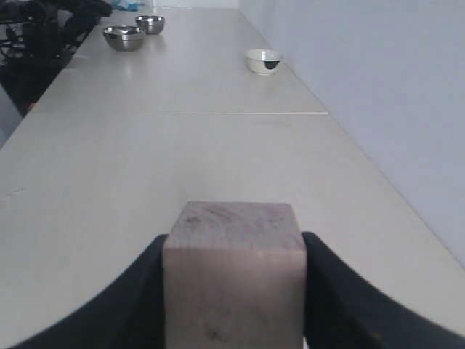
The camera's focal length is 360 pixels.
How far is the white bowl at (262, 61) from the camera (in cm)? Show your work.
Real span: about 10.5 cm
Edge pixels: (247, 62), (280, 62)
Span in pixels = 280 - 247 = 33 px
Distance = focal length * real span / span in pixels = 360 * 10.5 / 33 = 114.5 cm
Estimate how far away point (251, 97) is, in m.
0.975
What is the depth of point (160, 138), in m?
0.752
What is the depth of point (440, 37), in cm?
53.9
